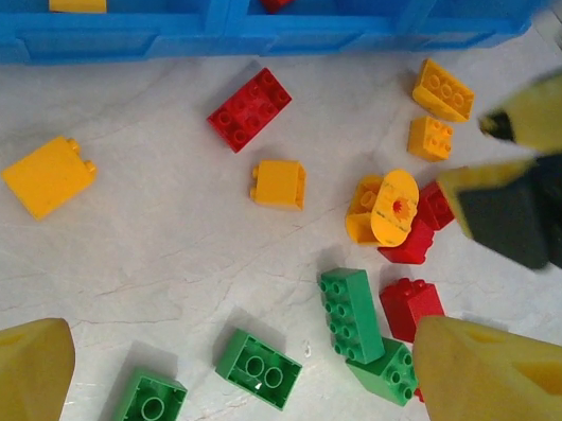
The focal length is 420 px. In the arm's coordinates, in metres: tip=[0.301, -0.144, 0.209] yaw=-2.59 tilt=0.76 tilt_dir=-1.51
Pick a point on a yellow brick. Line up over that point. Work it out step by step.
Yellow brick: pixel (49, 176)
Spot straight below the gripper: (116, 292)
Error right in the image ~ -0.044 m
Error up in the image ~ 0.064 m
Image right, in the arm's axes = (cos(yaw), sin(yaw)) = (cos(-2.59), sin(-2.59)) = (-0.852, -0.524)
Image up, in the arm's axes = (-sin(yaw), cos(yaw)) = (0.524, -0.852)
Move = error right * image right + error up * image up = -0.044 * (-0.852, -0.524) + 0.064 * (0.524, -0.852) = (0.071, -0.031) m
New position = tip + move = (0.301, -0.144) + (0.071, -0.031) = (0.372, -0.175) m
Distance to move = sqrt(0.071**2 + (-0.031)**2) = 0.077 m
Lined up already (within 0.02 m)? 0.077 >= 0.02, so no
